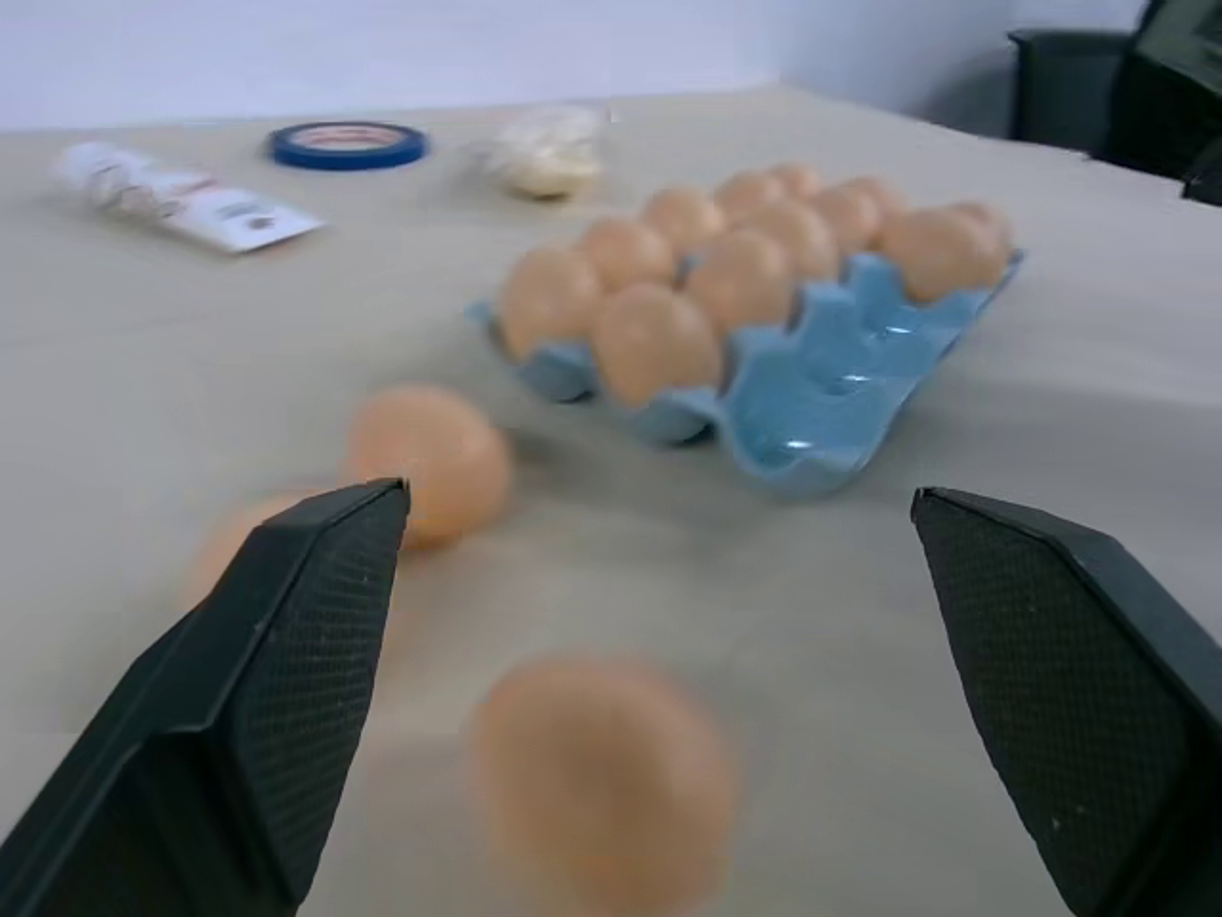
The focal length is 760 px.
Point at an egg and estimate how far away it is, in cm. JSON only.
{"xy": [422, 434], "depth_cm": 18.9}
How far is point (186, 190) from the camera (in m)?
0.413
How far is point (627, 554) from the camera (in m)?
0.201
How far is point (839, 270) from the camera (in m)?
0.295
